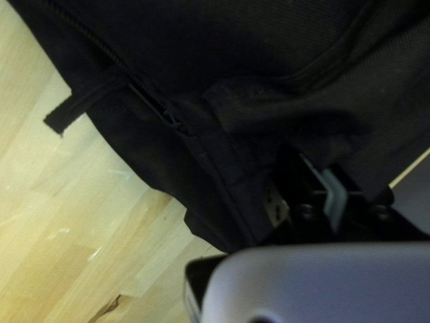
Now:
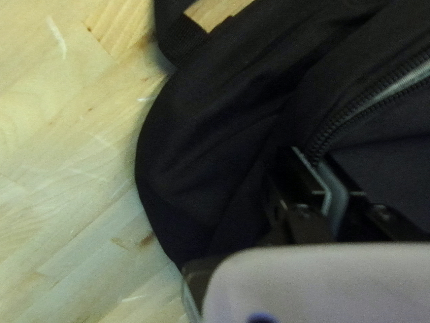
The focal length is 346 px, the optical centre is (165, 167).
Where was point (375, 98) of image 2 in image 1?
out of view
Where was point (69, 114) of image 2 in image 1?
out of view
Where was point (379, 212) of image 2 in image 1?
on the gripper
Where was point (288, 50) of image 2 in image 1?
out of view
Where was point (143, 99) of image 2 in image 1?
out of view
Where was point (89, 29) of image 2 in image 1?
out of view
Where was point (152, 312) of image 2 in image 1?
[28, 252]
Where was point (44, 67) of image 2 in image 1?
out of view
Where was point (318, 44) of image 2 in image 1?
out of view
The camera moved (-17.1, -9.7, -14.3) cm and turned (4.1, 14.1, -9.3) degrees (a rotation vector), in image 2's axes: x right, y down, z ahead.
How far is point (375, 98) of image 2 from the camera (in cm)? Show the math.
In image 1: out of view, so can't triangulate
Depth: about 13.8 cm
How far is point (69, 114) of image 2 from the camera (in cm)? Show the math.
In image 1: out of view, so can't triangulate
Depth: about 20.2 cm
